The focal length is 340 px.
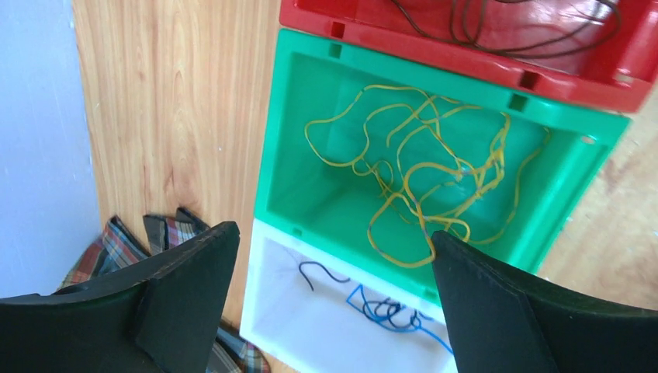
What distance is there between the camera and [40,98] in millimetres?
351

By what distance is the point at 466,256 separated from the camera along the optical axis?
0.353 ft

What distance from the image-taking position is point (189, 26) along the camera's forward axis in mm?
293

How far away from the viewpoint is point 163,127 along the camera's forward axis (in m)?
0.348

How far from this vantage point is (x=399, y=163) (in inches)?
9.89

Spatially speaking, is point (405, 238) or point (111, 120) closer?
point (405, 238)

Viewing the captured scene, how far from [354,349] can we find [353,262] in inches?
4.72

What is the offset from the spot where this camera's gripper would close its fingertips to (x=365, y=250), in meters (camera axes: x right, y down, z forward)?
(0.019, 0.019, 0.057)

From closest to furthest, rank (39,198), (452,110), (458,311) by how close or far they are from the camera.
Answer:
1. (458,311)
2. (452,110)
3. (39,198)

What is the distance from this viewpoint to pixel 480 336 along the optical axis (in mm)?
96

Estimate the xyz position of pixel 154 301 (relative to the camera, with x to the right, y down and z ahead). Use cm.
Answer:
(-4.4, 2.7, 8.2)

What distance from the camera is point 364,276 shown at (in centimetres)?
20.7

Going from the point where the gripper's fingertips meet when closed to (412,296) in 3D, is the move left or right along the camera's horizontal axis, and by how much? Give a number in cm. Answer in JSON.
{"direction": "right", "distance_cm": 4.6}

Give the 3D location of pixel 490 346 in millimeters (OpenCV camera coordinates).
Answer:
(42, 42, 89)

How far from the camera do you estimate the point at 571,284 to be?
234 mm

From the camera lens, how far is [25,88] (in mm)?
336

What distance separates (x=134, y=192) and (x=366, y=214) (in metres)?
0.313

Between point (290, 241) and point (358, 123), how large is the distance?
102mm

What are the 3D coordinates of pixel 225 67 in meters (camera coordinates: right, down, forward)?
(-0.096, -0.107, 0.292)

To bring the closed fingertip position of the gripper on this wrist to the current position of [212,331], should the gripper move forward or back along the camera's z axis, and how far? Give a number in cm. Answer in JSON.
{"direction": "back", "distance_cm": 2.7}

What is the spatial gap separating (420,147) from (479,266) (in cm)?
15.3

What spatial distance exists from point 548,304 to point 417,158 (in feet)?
0.602

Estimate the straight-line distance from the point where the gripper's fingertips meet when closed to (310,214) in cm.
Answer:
8.0

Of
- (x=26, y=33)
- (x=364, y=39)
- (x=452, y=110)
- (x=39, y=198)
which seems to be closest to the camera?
(x=364, y=39)

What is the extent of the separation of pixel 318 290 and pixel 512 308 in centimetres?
26.5

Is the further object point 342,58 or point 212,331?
point 342,58

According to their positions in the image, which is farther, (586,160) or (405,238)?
(405,238)
